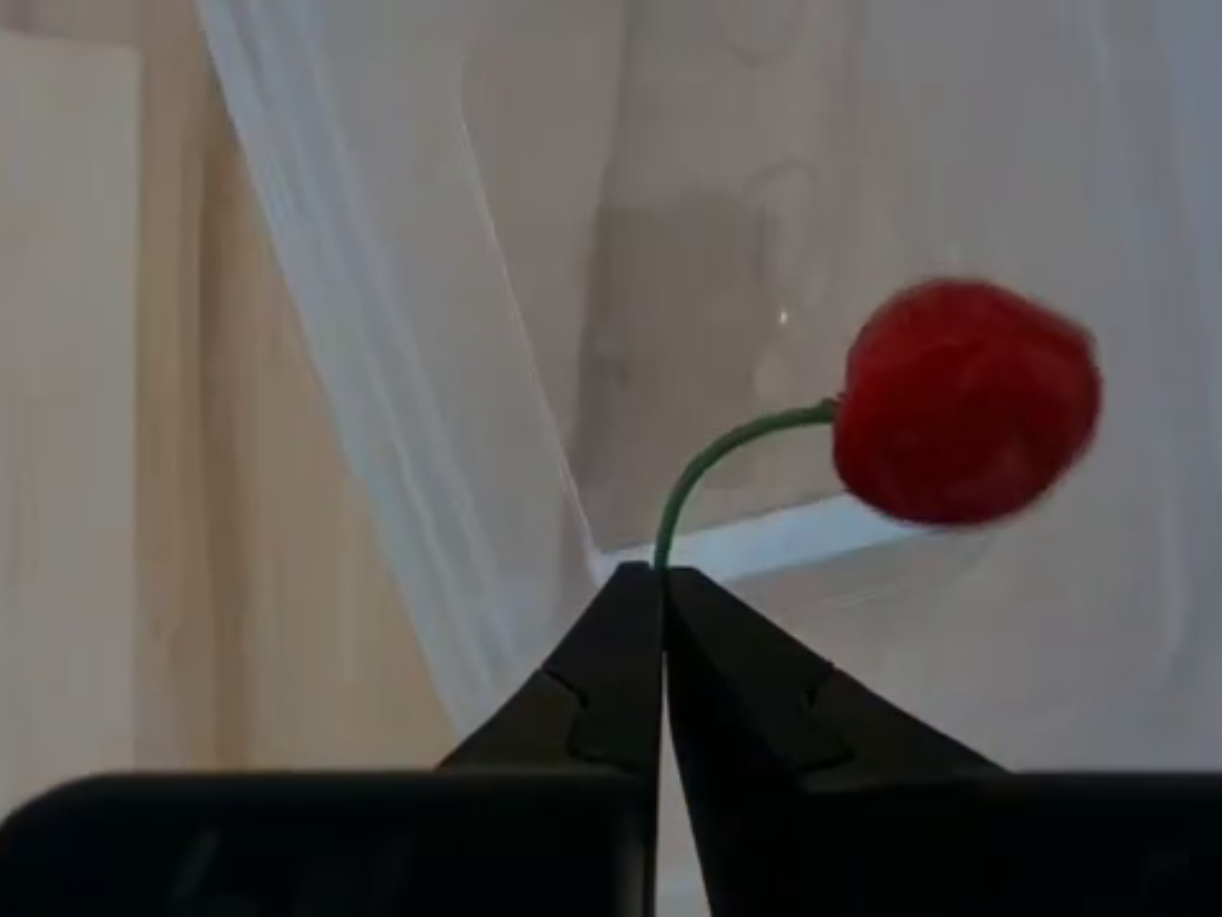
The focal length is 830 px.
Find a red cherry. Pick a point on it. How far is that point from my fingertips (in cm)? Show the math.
Where the fingertips would meet: pixel (660, 609), depth ≈ 11.0 cm
Red cherry: pixel (966, 424), depth ≈ 8.8 cm
Ahead = object depth - fingertip depth = 8.8 - 11.0 = -2.2 cm
Right of the fingertips ≈ 3.1 cm
Down from the fingertips ≈ -2.4 cm
Total distance = sqrt(ahead^2 + right^2 + down^2) = sqrt((-2.2)^2 + 3.1^2 + (-2.4)^2) = 4.5 cm
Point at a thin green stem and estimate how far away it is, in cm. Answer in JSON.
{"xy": [726, 444], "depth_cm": 17.2}
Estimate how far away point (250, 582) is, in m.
0.184
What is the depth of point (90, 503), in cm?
18.1
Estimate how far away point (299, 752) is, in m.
0.192
